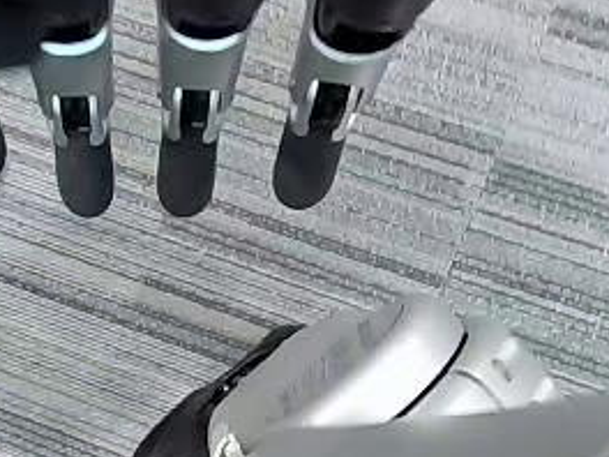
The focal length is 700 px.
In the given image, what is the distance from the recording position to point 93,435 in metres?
0.550

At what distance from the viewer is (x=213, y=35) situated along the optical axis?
145 millimetres

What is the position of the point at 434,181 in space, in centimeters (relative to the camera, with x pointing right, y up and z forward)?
(10.0, 3.4, 61.8)

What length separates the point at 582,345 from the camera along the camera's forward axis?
602mm

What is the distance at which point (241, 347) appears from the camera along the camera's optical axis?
576 millimetres

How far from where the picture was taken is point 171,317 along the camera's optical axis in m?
0.573

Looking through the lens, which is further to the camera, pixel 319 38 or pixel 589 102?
pixel 589 102

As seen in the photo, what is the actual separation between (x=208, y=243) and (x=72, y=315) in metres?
0.130

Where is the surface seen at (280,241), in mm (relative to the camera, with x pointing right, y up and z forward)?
(-20, -11, 595)

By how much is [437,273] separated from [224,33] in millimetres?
478

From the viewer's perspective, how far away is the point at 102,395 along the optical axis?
0.558 m

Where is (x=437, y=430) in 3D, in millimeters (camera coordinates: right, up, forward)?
(33, -50, 180)

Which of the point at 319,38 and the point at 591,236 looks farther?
the point at 591,236

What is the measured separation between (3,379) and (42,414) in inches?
1.80

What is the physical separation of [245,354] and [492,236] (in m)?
0.214

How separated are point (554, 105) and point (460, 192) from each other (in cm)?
9.7

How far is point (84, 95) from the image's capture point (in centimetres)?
15.2

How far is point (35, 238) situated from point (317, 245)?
236 millimetres

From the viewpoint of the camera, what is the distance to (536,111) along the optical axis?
636 millimetres

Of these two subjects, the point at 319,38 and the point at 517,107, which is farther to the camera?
the point at 517,107

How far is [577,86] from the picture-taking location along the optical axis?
2.109ft
